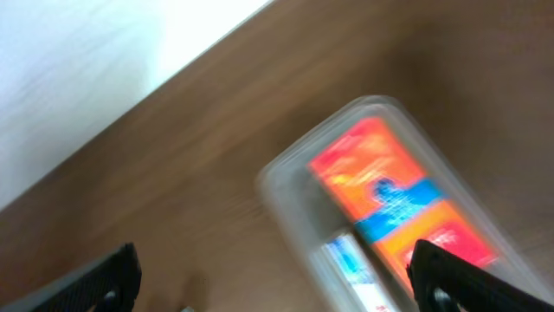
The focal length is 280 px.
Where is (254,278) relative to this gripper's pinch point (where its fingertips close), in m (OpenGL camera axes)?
(-0.030, -0.121, -0.261)

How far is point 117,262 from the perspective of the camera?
0.270 ft

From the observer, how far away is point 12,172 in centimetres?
47.1

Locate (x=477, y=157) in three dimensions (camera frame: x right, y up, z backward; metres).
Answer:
(0.204, -0.001, -0.287)

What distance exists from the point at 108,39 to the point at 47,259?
420 mm

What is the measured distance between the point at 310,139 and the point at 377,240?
10.7cm

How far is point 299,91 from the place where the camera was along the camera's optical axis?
366mm

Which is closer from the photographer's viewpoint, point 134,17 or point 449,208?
point 449,208

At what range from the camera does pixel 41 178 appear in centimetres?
52.4

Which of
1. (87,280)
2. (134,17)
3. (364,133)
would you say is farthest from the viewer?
(134,17)

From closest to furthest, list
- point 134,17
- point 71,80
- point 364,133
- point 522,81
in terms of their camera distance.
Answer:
point 364,133, point 522,81, point 134,17, point 71,80

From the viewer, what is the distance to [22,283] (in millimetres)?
516

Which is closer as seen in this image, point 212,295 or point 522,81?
point 522,81

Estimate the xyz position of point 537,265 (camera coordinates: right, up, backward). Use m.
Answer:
(0.243, -0.102, -0.262)

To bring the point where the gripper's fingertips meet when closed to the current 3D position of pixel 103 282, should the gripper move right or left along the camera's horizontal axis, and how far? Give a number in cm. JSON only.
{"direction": "left", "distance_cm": 4.7}

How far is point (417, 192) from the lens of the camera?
0.227 meters

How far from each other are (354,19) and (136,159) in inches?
15.03

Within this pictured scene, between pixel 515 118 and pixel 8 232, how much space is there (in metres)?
0.830

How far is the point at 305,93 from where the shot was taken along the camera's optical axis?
0.363 metres

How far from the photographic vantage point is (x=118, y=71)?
0.391m

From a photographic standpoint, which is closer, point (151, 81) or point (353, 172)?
point (353, 172)

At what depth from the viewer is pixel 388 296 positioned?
25.6 centimetres

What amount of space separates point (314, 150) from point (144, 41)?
0.905 ft

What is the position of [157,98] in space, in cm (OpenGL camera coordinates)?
(-19.5, 9.3, -44.8)

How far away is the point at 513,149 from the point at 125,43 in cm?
45.9

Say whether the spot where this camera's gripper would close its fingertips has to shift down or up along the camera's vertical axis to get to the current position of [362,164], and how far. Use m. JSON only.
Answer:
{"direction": "up", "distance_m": 0.027}

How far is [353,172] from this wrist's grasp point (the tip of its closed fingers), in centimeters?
16.8
